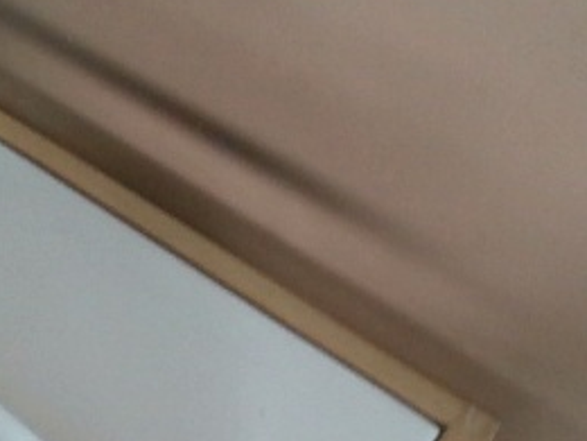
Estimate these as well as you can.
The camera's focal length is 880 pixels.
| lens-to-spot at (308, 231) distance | 26.1 centimeters |
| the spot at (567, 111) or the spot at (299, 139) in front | The spot at (567, 111) |
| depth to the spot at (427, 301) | 24.9 centimeters |
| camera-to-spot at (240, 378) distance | 25.2 centimeters |
